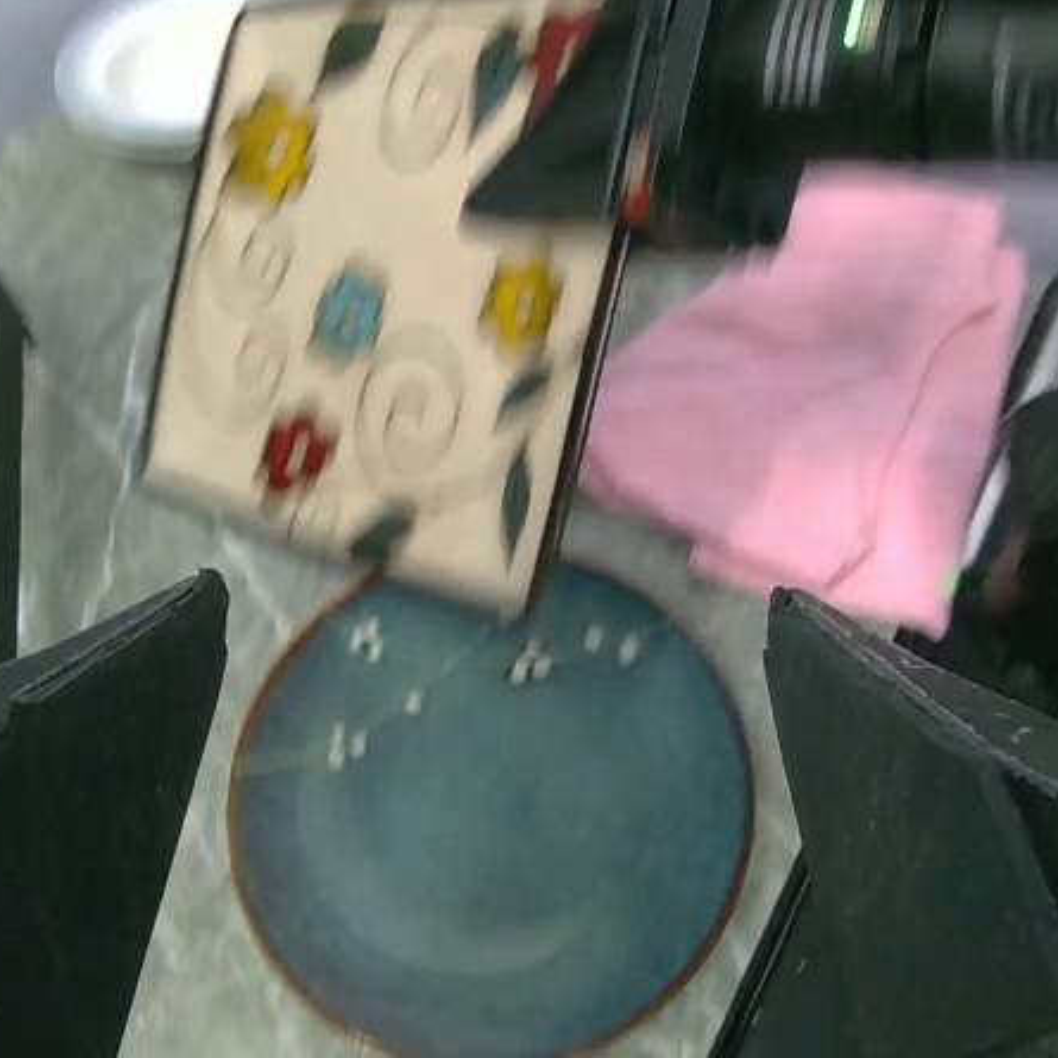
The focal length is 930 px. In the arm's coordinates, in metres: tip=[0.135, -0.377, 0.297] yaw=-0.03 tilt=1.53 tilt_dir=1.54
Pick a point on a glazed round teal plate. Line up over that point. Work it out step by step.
Glazed round teal plate: pixel (490, 821)
Going straight down, the gripper lands at: (521, 947)
Gap right in the image ≈ -0.013 m
Gap up in the image ≈ 0.049 m
Image right, in the arm's axes = (cos(yaw), sin(yaw)) = (cos(-0.03), sin(-0.03)) = (1.000, -0.030)
Image up, in the arm's axes = (-sin(yaw), cos(yaw)) = (0.030, 1.000)
Move = gap right × image right + gap up × image up = -0.013 × (1.000, -0.030) + 0.049 × (0.030, 1.000) = (-0.012, 0.049) m
Target = tip + move = (0.135, -0.377) + (-0.012, 0.049) = (0.123, -0.328) m
Distance to move = √((-0.012)² + 0.049²) = 0.050 m
Lined up to begin with (within 0.02 m)? 0.050 ≥ 0.02, so no
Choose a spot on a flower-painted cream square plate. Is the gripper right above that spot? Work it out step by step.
Flower-painted cream square plate: pixel (379, 357)
Going straight down, the gripper lands at: (521, 947)
Gap right in the image ≈ -0.054 m
Gap up in the image ≈ 0.174 m
Image right, in the arm's axes = (cos(yaw), sin(yaw)) = (cos(-0.03), sin(-0.03)) = (1.000, -0.030)
Image up, in the arm's axes = (-sin(yaw), cos(yaw)) = (0.030, 1.000)
Move = gap right × image right + gap up × image up = -0.054 × (1.000, -0.030) + 0.174 × (0.030, 1.000) = (-0.049, 0.176) m
Target = tip + move = (0.135, -0.377) + (-0.049, 0.176) = (0.086, -0.201) m
Distance to move = √((-0.049)² + 0.176²) = 0.183 m
Lined up (within 0.02 m)? 0.183 ≥ 0.02, so no
